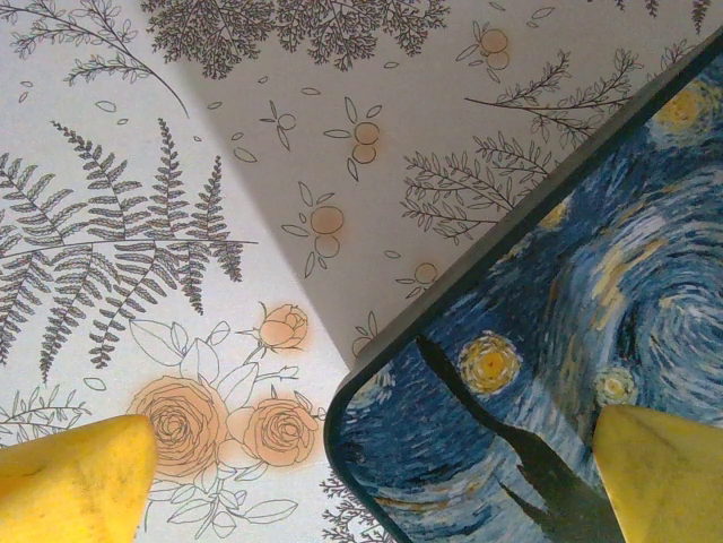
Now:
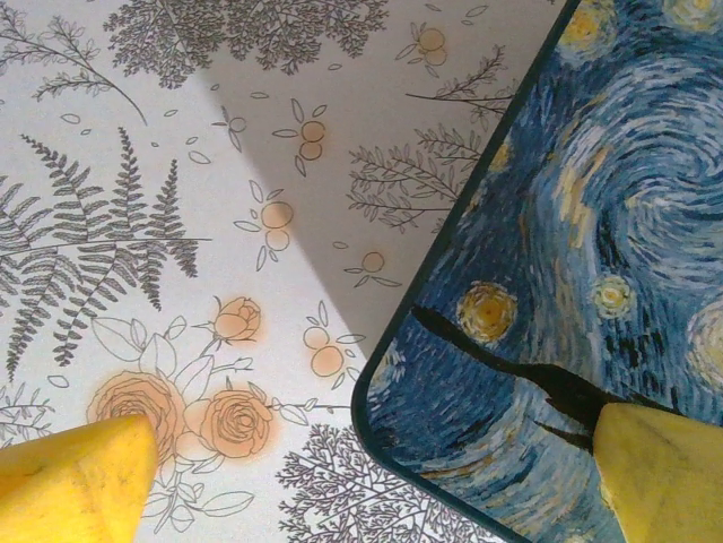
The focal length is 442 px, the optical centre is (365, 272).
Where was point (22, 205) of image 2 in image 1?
[53, 197]
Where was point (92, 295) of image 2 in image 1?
[129, 296]
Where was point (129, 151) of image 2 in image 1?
[169, 144]
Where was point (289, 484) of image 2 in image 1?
[334, 494]
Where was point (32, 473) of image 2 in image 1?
on the gripper
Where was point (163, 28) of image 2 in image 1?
[207, 12]
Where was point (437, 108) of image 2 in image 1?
[497, 115]
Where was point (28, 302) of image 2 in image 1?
[62, 301]
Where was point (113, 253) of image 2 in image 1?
[152, 253]
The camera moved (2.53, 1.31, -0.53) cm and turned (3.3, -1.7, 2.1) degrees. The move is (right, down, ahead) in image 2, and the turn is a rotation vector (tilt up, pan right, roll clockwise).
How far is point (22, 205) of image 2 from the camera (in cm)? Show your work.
In image 1: (53, 197)
Lens distortion: small
Corrected for the turn = (53, 197) rotated by (-3.3, 1.7, -2.1) degrees = (72, 235)
Shift in x = 72 - 22 = 50 px
Pixels from centre = 72 - 365 = -293 px
Depth = (focal length · move right - pixels from centre · move ahead) / shift = (442 · 2.53 - (-293) · (-0.53)) / 50 = (1118.26 - 155.29) / 50 = 962.97 / 50 = 19.3 cm
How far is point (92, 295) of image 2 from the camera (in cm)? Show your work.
In image 1: (129, 296)
Lens distortion: small
Corrected for the turn = (129, 296) rotated by (-3.3, 1.7, -2.1) degrees = (146, 329)
Shift in x = 146 - 92 = 54 px
Pixels from centre = 146 - 365 = -219 px
Depth = (focal length · move right - pixels from centre · move ahead) / shift = (442 · 2.53 - (-219) · (-0.53)) / 54 = (1118.26 - 116.07) / 54 = 1002.19 / 54 = 18.6 cm
